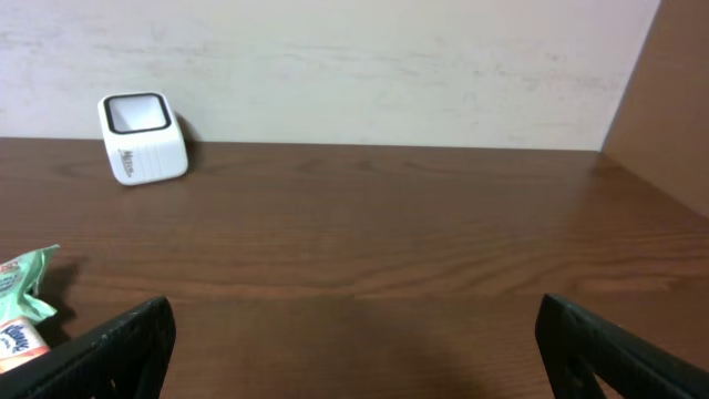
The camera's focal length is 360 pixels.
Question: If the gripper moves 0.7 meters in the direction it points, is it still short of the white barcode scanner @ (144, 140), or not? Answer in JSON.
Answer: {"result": false}

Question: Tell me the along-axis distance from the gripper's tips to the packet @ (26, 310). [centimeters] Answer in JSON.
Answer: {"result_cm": 12.4}

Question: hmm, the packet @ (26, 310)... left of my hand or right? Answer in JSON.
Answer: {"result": "left"}

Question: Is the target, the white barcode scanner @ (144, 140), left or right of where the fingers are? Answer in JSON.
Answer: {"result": "left"}

